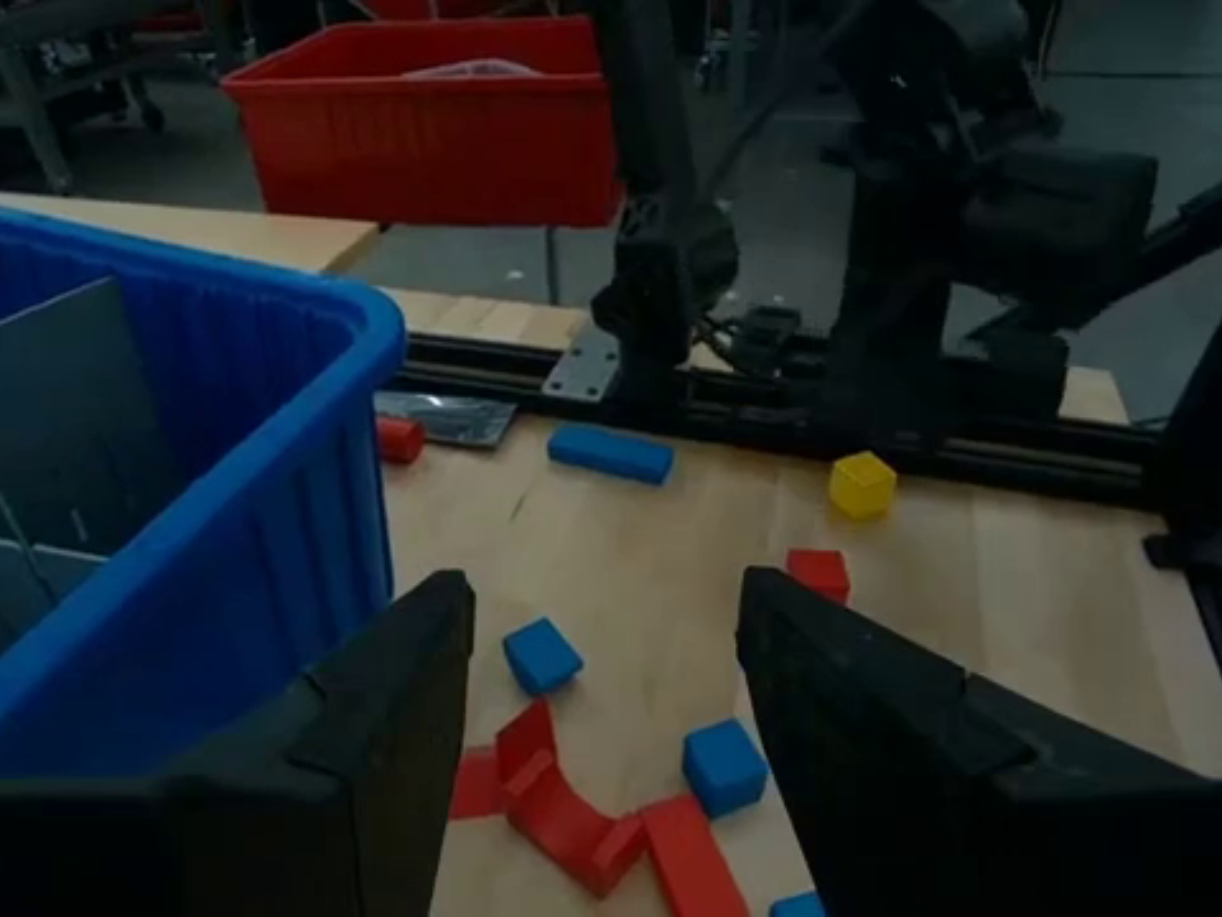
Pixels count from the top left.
Operator: Farther one, the red block @ 691,867 or the yellow block @ 861,475?
Robot: yellow block
Operator: Would a 1 in slot accommodate the yellow block @ 861,475 widthwise?
Robot: No
